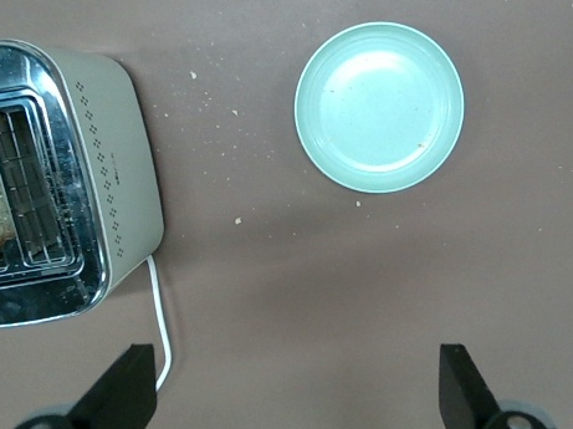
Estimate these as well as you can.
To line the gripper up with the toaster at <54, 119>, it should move 9 inches left and 3 inches up.
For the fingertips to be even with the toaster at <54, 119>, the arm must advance 10 inches.
